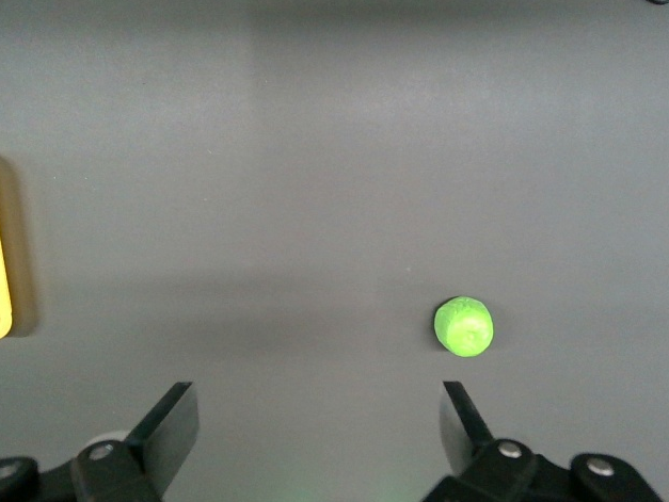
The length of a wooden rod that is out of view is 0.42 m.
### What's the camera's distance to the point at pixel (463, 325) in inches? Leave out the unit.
20.1

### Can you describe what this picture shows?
A small bright green rounded object sits on a plain grey surface, with two dark gripper jaws at the bottom and part of something yellow at the left edge.

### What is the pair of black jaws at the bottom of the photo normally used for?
They are normally used for gripping and picking up objects.

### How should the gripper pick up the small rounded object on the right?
Centre the jaws over it and close them gently from both sides so it doesn't roll or slip away.

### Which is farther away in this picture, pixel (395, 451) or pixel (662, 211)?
pixel (395, 451)

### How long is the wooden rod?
The wooden rod is 0.42 m long.

